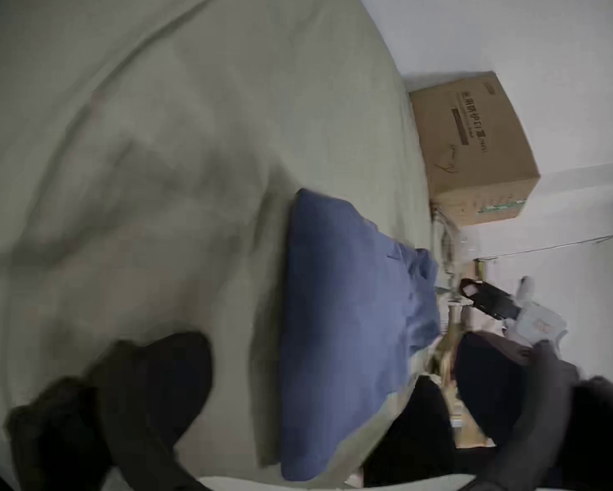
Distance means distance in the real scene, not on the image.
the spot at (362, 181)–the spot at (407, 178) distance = 30.4 cm
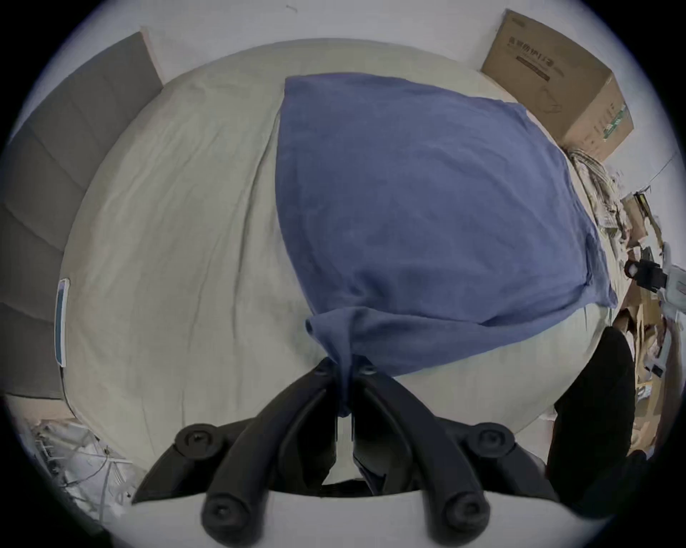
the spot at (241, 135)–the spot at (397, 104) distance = 22.3 cm
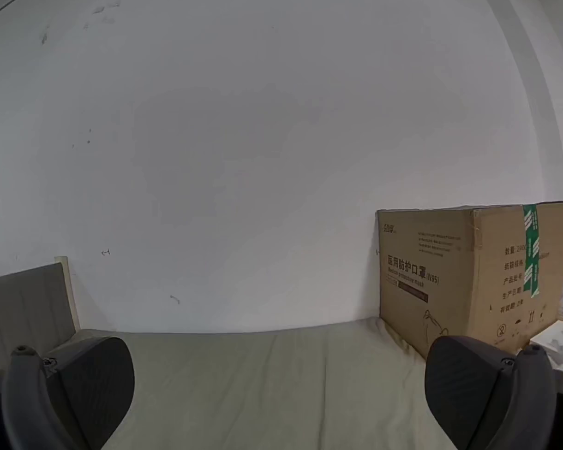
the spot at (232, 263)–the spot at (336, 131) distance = 72.5 cm
